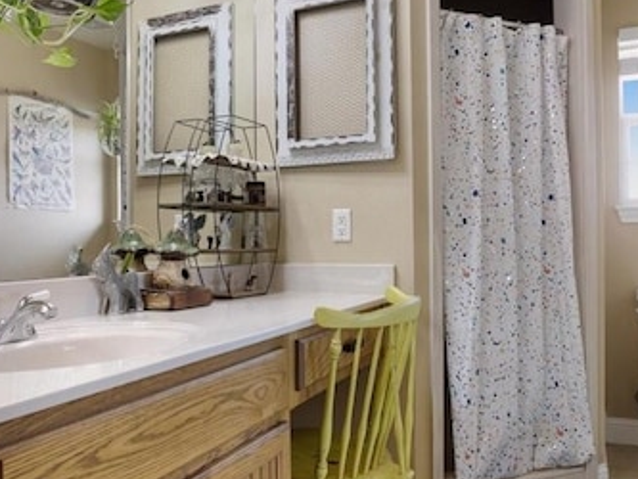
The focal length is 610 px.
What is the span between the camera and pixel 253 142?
231 cm

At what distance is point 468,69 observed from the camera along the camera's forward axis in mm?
2218

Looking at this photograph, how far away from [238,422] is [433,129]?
1332 millimetres

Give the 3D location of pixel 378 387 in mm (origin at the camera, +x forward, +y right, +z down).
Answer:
(1555, 152, 384)

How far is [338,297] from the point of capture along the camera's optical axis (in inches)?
77.5

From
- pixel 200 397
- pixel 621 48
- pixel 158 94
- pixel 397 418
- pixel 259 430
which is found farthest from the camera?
pixel 621 48

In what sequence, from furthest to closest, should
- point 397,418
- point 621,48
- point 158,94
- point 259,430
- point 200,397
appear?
point 621,48
point 158,94
point 397,418
point 259,430
point 200,397

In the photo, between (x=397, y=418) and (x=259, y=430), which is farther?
(x=397, y=418)

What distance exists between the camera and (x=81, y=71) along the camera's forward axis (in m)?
1.57

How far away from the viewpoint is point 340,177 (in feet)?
7.18

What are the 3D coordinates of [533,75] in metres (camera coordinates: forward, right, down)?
(2.31, 0.80, -0.61)

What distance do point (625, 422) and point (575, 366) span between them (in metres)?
0.94

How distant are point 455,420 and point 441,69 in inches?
49.1

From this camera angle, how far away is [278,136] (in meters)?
2.26

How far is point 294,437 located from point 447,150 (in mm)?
1128

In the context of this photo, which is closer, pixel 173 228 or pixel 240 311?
pixel 240 311

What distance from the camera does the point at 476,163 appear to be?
2.19 meters

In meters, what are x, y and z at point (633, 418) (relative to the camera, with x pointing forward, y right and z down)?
(2.94, 1.52, 0.87)

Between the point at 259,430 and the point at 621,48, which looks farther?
the point at 621,48

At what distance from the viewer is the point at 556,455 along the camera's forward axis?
2274 mm

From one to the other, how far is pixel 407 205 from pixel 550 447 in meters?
1.08

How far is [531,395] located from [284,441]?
1.30 metres

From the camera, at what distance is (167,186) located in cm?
195
